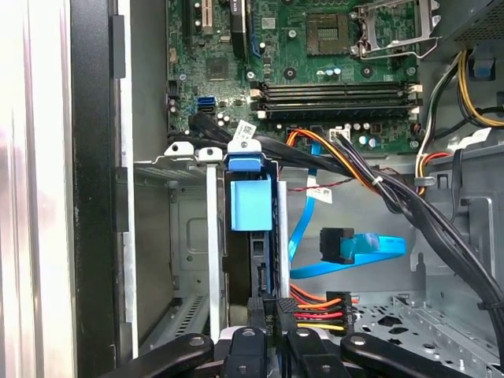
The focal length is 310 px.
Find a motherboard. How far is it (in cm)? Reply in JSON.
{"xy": [273, 64], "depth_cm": 30.7}
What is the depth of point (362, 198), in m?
0.323
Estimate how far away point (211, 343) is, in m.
0.103
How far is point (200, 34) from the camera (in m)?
0.307
